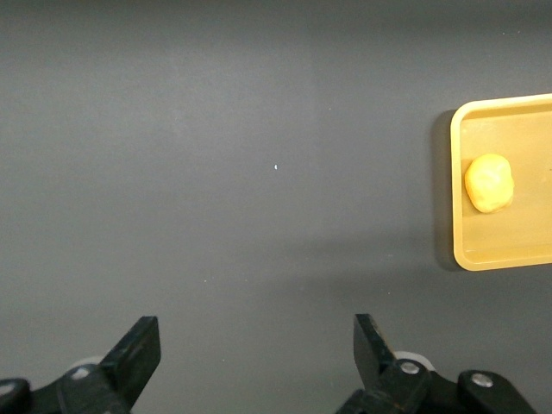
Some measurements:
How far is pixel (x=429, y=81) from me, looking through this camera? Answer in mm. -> Maybe 516mm.
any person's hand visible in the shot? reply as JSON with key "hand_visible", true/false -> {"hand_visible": false}
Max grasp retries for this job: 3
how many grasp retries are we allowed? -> 3 retries
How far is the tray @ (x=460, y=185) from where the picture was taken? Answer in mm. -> The tray @ (x=460, y=185) sits about 511mm away.
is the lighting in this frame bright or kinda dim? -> somewhat dim
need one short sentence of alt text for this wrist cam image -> A yellow lump sits in a yellow tray on a gray surface, with black gripper fingers at the bottom edge.
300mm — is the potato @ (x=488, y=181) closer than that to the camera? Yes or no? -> No.
